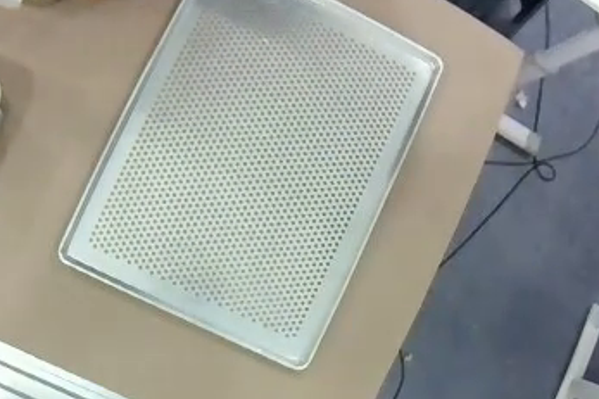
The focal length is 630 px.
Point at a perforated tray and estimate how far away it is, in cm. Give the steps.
Position in the image: (237, 189)
Edge pixels: (130, 99), (377, 215)
Size in pixels = √((377 - 130)² + (215 - 99)²) = 273 px
Physical size ≈ 30.8 cm
Distance = focal length × physical size / size in pixels = 630 × 30.8 / 273 = 71.1 cm
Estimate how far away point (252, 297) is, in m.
0.70
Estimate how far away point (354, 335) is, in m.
0.71
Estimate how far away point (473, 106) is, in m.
0.70
